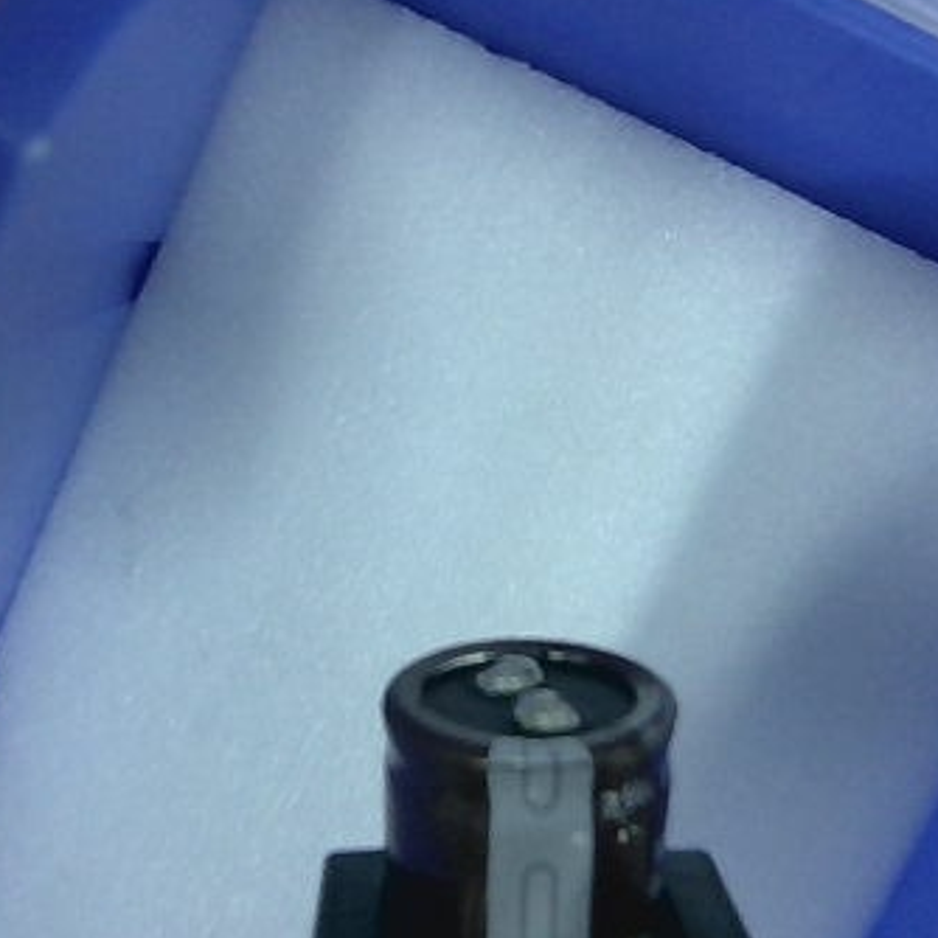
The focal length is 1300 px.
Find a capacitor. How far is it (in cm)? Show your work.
Pixel: (529, 745)
Edge pixels: (389, 880), (659, 883)
Span in pixels = √((659 - 389)² + (883 - 880)²) = 270 px
Physical span ≈ 2.8 cm
Distance = focal length × physical span / span in pixels = 1300 × 2.8 / 270 = 13.5 cm
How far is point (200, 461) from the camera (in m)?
0.263
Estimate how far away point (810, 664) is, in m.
0.284
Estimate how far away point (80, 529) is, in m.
0.264
